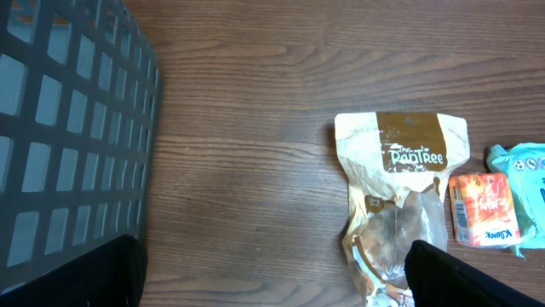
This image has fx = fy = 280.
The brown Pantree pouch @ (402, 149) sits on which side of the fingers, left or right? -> right
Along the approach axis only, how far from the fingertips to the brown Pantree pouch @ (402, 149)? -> 17.8 centimetres
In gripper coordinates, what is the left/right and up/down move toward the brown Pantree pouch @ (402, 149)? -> 12.8 centimetres right, then 4.4 centimetres down
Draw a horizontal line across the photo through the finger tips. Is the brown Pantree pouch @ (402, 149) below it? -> no
